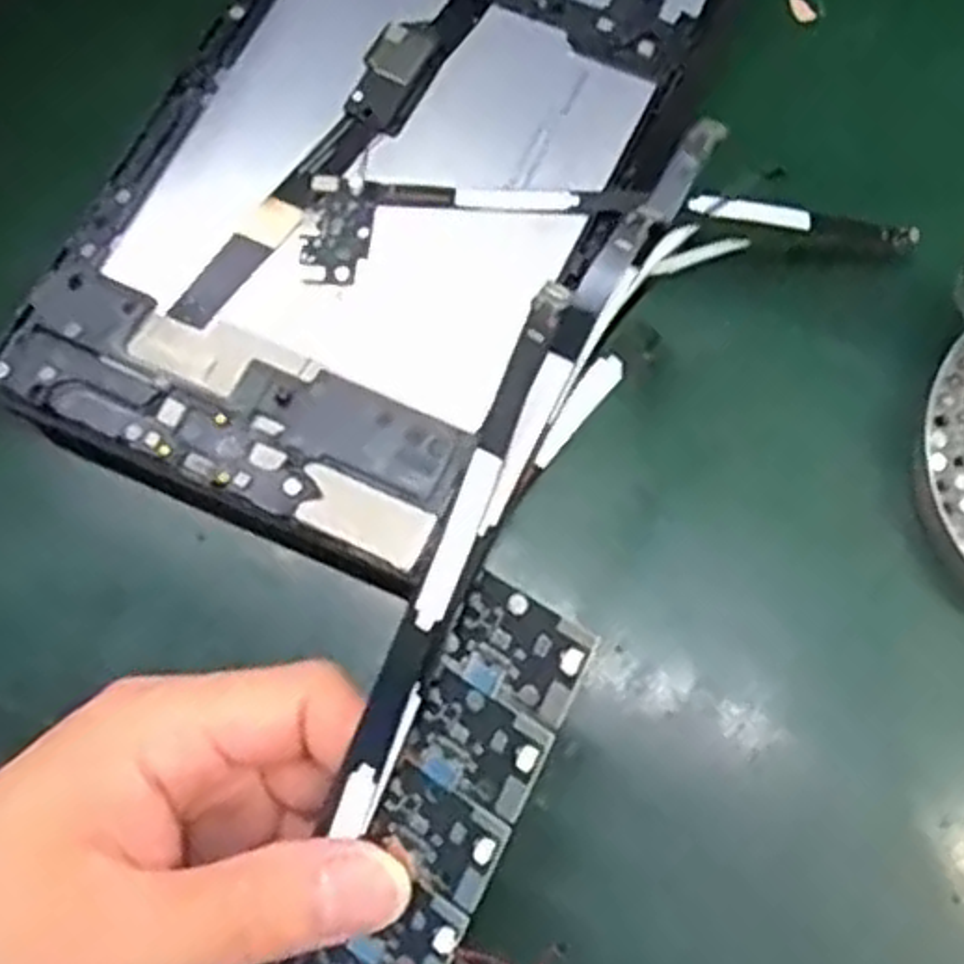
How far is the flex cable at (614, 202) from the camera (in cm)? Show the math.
Endpoints: (315, 179), (920, 235)
True size ≈ 18.6 cm
Apparent size = sqrt((920 - 315)^2 + (235 - 179)^2) = 608 px
Focal length ≈ 1120 px
Depth = focal length * true size / apparent size = 1120 * 18.6 / 608 = 34.3 cm
